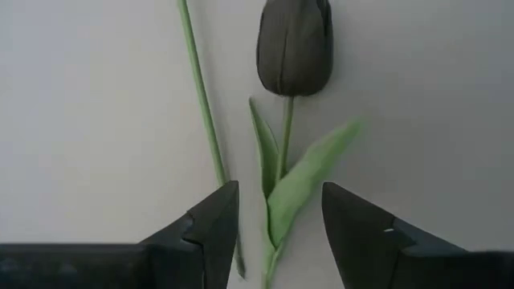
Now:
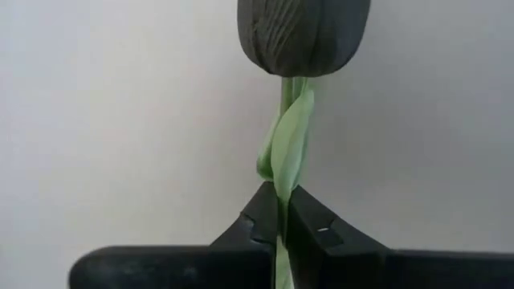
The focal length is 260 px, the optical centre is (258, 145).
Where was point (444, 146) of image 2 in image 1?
[347, 172]
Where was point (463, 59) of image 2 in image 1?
[324, 108]
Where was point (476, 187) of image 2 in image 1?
[390, 197]
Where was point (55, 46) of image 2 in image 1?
[72, 184]
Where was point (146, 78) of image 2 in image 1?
[131, 187]
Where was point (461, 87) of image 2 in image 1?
[333, 126]
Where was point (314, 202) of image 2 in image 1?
on the gripper
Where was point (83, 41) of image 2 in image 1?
[87, 175]
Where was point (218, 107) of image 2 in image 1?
[182, 193]
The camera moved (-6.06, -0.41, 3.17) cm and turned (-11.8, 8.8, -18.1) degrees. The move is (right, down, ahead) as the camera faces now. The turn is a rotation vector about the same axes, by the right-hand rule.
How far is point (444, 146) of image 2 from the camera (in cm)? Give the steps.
Same point in image 1: (347, 172)
Lens distortion: small
Without the rotation = (347, 172) rotated by (11.8, -8.8, 18.1) degrees = (300, 138)
Disparity in x = 300 - 444 = -144 px
Pixels from centre = 300 - 258 = 42 px
Depth = (focal length * move right - pixels from centre * move ahead) / disparity = (260 * (-6.06) - 42 * 3.17) / (-144) = (-1575.6 - 133.14) / (-144) = -1708.74 / (-144) = 11.9 cm
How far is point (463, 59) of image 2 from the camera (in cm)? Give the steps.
Same point in image 1: (324, 108)
Lens distortion: small
Without the rotation = (324, 108) rotated by (11.8, -8.8, 18.1) degrees = (302, 71)
Disparity in x = 302 - 463 = -161 px
Pixels from centre = 302 - 258 = 44 px
Depth = (focal length * move right - pixels from centre * move ahead) / disparity = (260 * (-6.06) - 44 * 3.17) / (-161) = (-1575.6 - 139.48) / (-161) = -1715.08 / (-161) = 10.7 cm
